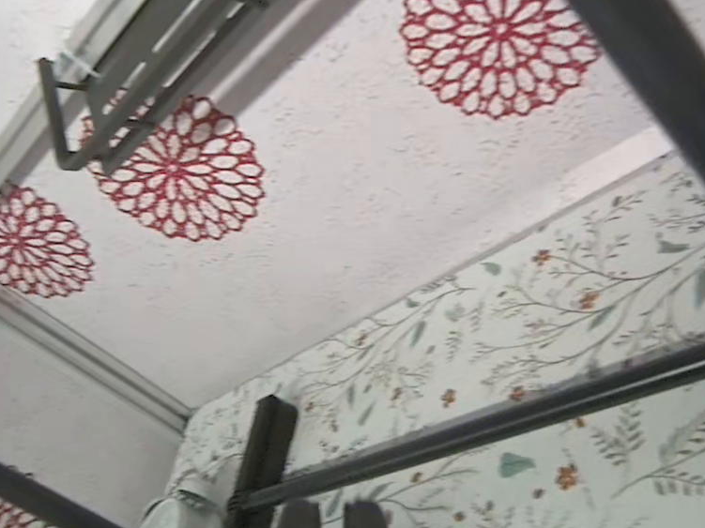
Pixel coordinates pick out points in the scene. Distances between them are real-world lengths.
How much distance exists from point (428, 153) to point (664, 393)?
291 mm

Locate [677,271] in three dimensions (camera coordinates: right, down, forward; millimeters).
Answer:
(239, 2, 477)

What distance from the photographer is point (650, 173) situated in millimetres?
545

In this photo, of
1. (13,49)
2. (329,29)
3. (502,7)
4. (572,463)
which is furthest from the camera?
(13,49)

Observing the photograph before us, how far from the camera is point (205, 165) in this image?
67.5cm

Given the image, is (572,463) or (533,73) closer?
(572,463)

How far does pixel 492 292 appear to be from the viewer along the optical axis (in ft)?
2.020

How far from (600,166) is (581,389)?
22.7cm

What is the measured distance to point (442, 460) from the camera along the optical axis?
0.554 meters

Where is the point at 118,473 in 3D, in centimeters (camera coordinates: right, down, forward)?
(-34.0, 27.6, 94.2)

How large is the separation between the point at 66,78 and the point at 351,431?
42.7 centimetres

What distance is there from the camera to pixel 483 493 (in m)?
0.503

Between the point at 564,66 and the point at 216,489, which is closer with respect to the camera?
the point at 564,66

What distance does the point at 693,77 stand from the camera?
0.178 m

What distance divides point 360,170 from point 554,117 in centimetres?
19.6

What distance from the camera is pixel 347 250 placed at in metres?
0.731

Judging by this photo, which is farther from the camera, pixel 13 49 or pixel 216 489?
pixel 216 489

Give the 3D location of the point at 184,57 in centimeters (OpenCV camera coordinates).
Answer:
(-12.3, -14.1, 44.1)

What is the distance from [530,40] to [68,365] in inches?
30.42

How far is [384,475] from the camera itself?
592 mm

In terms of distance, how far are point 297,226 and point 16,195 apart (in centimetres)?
35.1

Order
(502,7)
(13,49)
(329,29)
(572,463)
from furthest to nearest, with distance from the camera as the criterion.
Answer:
(13,49) → (329,29) → (502,7) → (572,463)

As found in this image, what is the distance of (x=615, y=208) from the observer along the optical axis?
55.3 centimetres
